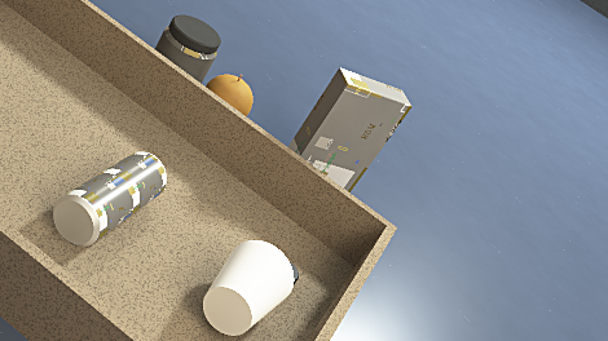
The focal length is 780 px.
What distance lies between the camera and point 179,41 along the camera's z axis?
0.99 meters

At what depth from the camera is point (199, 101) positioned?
0.95 m

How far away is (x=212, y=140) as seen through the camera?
3.163 feet

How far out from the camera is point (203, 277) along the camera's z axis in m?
0.80

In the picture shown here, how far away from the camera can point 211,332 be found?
0.75 m

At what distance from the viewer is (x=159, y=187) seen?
81.5cm

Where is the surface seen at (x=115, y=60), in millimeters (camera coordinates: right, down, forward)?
(-238, -140, 973)

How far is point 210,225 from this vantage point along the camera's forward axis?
2.859ft

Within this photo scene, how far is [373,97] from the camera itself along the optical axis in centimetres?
96.1

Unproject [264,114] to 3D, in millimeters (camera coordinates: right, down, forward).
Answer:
(-58, -83, 1146)

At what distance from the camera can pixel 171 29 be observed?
3.270ft
